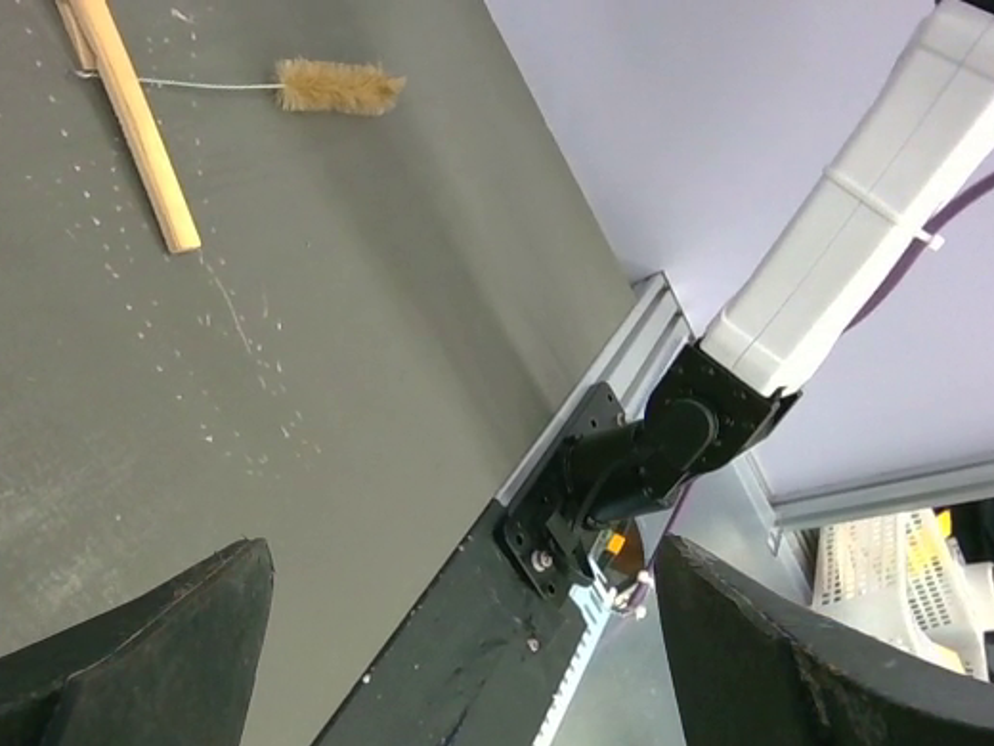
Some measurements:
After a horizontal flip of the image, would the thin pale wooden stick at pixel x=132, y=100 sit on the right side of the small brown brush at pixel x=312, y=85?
Yes.

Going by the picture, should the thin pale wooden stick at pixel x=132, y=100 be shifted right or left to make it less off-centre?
Right.

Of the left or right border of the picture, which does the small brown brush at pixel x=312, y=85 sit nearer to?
Left.

